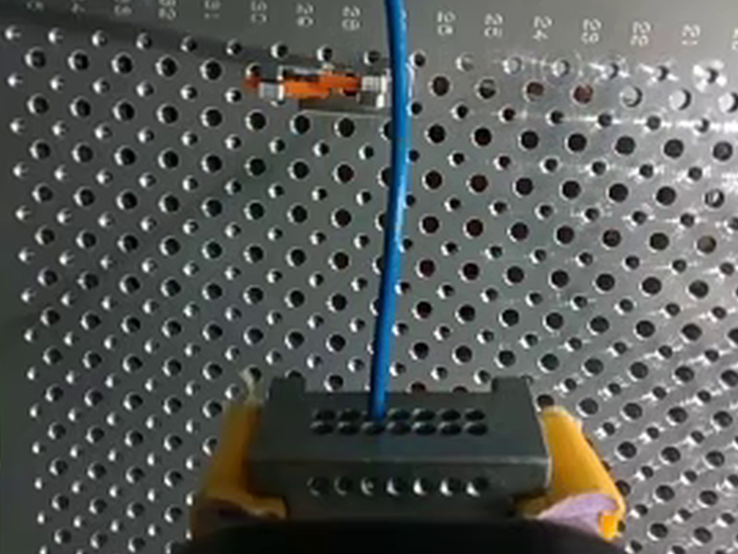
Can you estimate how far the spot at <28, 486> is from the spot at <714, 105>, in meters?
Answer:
Roughly 0.377 meters
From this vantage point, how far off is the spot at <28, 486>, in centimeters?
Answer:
Roughly 43.0 centimeters
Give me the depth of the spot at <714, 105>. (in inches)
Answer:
Roughly 13.6 inches
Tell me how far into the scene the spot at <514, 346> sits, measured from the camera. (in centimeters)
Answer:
Roughly 37.9 centimeters
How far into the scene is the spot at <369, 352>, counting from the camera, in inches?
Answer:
Roughly 15.4 inches
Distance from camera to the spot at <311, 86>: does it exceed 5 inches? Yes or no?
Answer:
Yes
